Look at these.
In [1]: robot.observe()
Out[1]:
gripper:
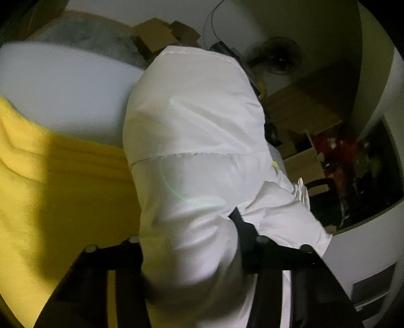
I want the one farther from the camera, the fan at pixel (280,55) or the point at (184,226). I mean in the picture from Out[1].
The farther one is the fan at pixel (280,55).
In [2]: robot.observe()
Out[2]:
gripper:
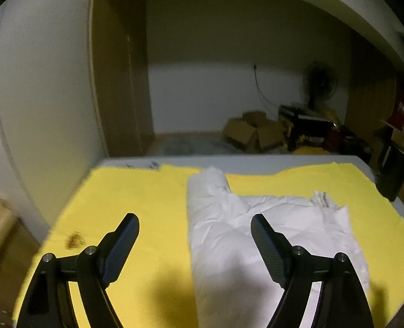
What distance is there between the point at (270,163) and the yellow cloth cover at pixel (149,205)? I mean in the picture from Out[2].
Just about 454 millimeters.
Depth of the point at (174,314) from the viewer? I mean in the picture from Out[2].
It's roughly 190 millimeters from the lens.
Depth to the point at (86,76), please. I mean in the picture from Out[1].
Roughly 120 millimeters from the viewpoint.
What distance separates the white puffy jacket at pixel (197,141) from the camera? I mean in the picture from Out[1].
Maybe 89 millimeters.
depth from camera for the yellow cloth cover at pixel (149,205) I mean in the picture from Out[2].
I'd say 421 millimeters.
